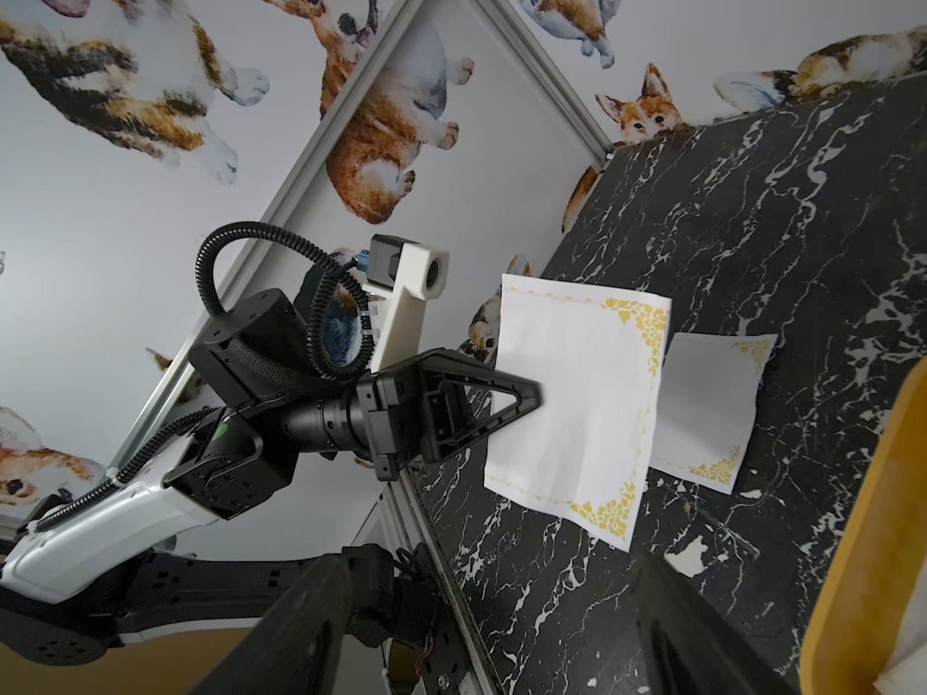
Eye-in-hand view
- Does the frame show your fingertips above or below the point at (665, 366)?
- Below.
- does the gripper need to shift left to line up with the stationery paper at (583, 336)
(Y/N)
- N.
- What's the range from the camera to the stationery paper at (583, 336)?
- Around 224 mm.
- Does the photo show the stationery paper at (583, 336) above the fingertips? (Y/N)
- Y.
